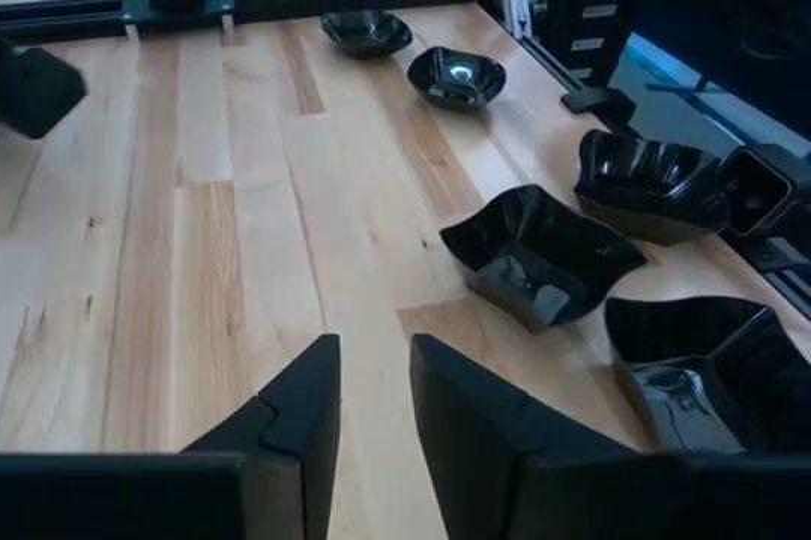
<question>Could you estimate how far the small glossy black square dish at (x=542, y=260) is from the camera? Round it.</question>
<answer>Approximately 31 centimetres.</answer>
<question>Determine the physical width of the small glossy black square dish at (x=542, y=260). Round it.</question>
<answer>I'd put it at 9 centimetres.</answer>
